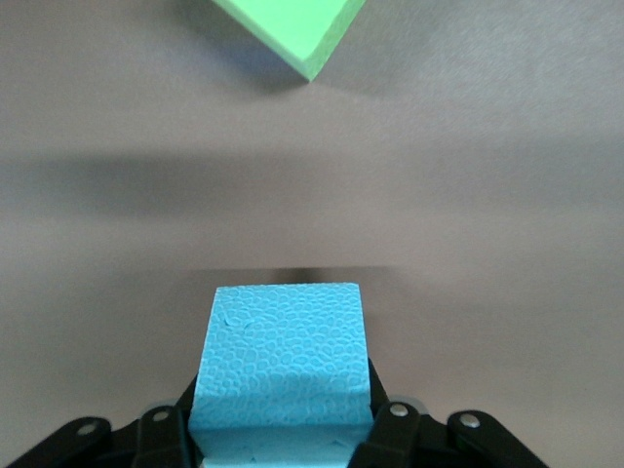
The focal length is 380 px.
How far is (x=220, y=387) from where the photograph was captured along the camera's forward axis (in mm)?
115

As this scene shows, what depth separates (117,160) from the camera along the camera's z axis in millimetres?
179

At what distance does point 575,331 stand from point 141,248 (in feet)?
0.755

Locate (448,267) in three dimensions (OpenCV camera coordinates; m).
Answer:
(0.068, 0.016, 0.189)

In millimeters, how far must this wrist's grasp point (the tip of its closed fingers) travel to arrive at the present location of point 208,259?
70

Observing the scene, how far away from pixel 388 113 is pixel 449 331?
0.116 metres

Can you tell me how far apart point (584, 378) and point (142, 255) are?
24.6 cm

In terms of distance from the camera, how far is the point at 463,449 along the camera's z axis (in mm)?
98

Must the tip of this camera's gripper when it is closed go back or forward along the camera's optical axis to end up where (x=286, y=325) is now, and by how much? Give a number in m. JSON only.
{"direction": "back", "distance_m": 0.032}

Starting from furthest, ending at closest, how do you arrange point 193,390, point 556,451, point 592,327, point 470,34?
point 556,451 → point 592,327 → point 470,34 → point 193,390

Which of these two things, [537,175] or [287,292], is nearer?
[287,292]

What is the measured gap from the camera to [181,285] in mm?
198

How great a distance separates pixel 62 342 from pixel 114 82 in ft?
0.481

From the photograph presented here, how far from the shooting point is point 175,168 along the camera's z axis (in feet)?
0.586

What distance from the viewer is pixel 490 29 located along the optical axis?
15.6 cm

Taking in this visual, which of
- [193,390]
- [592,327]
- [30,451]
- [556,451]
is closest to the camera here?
[30,451]

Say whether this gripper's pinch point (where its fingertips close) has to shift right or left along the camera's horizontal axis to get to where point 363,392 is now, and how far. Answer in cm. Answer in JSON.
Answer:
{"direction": "right", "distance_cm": 2.6}

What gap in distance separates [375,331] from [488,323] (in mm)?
59

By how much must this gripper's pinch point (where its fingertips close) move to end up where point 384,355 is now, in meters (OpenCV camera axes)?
(0.049, 0.006, 0.042)

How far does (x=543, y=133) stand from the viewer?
16.8cm

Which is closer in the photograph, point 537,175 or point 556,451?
point 537,175

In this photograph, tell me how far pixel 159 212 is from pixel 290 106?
0.270ft

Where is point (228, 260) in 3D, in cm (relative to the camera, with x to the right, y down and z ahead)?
(-4.4, 1.3, 19.2)

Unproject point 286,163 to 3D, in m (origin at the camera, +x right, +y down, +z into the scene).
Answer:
(-0.013, -0.034, 0.176)

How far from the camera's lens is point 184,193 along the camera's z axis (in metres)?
0.182

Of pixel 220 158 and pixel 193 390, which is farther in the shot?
pixel 220 158

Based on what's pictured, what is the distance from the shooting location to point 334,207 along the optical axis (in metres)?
0.182
